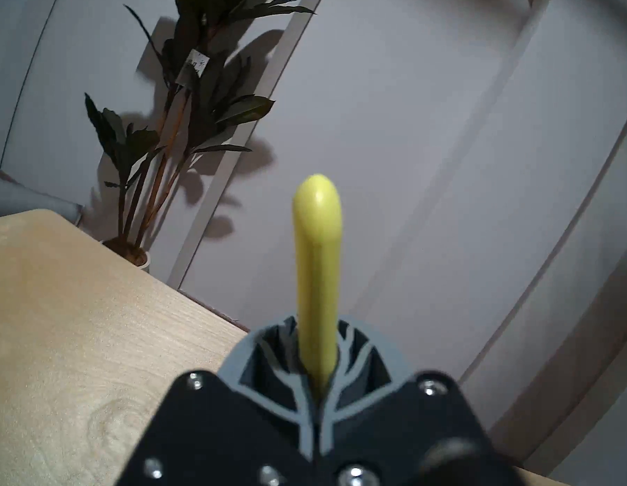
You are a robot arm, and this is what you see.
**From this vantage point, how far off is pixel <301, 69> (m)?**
1.361 m

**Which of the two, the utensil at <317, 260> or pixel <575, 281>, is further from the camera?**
pixel <575, 281>

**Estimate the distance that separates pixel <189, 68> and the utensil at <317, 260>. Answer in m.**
1.207 m

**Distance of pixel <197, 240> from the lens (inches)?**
61.4 in

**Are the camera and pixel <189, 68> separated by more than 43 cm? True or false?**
true

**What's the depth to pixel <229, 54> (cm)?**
119.3 cm

